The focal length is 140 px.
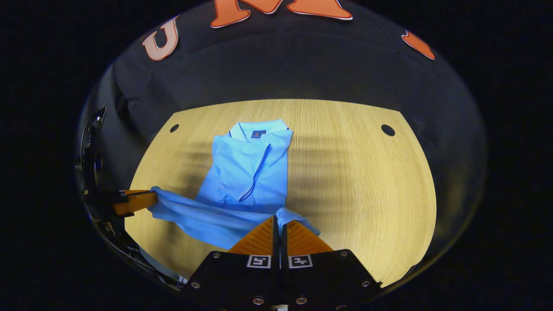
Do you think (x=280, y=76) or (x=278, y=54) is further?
(x=280, y=76)

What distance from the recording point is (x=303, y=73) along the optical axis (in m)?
0.36

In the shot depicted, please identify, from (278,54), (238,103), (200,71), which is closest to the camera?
(278,54)

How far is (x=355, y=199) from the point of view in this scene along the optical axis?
24.6cm

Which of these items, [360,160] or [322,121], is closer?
[360,160]

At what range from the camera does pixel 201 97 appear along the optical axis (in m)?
0.51

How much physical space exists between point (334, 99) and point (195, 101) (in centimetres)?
61.9

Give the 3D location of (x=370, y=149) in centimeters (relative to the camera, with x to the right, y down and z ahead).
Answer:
(25.3, -3.0, 31.5)

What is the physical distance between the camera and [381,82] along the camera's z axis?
30.0 cm

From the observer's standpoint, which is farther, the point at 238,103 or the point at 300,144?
the point at 238,103

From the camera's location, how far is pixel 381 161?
0.29 metres

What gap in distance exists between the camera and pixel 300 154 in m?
0.34

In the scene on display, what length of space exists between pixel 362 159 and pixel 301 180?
17.1 cm

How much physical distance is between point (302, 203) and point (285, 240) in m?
0.17

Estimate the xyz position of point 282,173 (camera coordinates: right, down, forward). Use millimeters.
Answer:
(12, 37, 308)

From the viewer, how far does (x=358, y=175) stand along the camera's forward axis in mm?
277

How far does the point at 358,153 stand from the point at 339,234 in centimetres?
22.5

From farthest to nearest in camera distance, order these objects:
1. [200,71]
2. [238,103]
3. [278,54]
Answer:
1. [238,103]
2. [200,71]
3. [278,54]

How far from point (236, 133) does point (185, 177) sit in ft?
0.72

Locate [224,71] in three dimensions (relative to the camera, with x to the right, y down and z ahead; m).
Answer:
(-0.185, -0.347, 0.371)

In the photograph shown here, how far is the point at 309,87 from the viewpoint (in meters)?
0.42

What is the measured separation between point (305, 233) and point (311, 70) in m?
0.47

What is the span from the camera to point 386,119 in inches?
14.77
